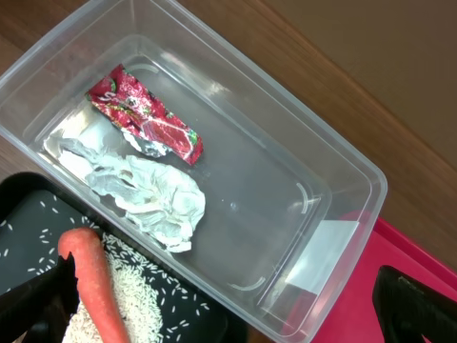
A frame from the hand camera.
**fingertips to the crumpled white tissue at (145, 191), forward component along the approach axis only in millimetres? Reply in plain English.**
About 199 mm.

**Left/right offset of the red-and-white crinkled wrapper at (147, 120) with respect to the end effector in millimetres? Reply in plain English.**
88 mm left, approximately.

**Left/right offset of the crumpled white tissue at (145, 191) with respect to the end effector in millimetres? Reply in plain English.**
Best guess: 81 mm left.

**Camera-to-red-and-white crinkled wrapper at (147, 120) range in millimetres? Reply in plain English.**
Close to 344 mm.

